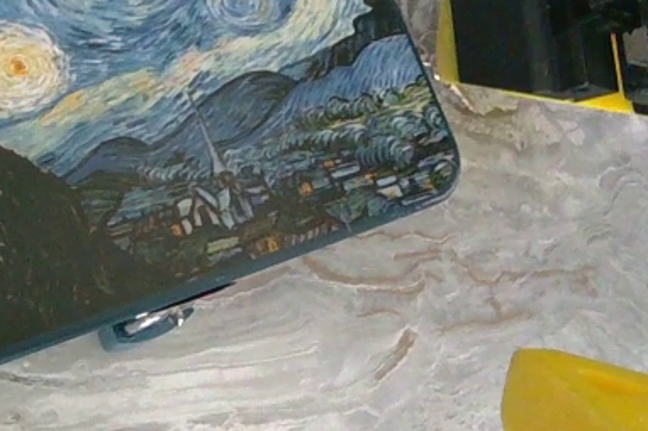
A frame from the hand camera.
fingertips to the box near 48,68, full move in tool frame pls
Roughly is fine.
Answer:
left: 2 inches, up: 1 inch and forward: 3 inches
